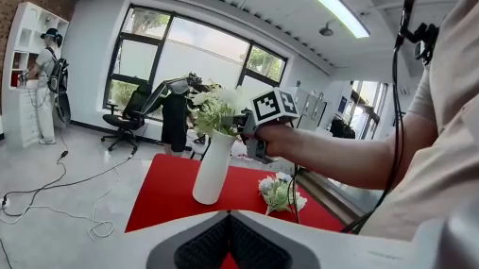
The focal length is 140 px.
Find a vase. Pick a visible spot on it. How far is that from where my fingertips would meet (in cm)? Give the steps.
Where the fingertips would meet: at (240, 207), depth ~ 11.0 cm
Vase: at (213, 172), depth ~ 40.6 cm
Forward = object depth - fingertip depth = 40.6 - 11.0 = 29.6 cm
Right of the fingertips ~ -5.8 cm
Down from the fingertips ~ 3.6 cm
Distance = sqrt(forward**2 + right**2 + down**2) = sqrt(29.6**2 + (-5.8)**2 + 3.6**2) = 30.4 cm
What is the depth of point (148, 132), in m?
2.511
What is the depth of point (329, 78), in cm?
313.1
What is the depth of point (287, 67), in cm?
294.8
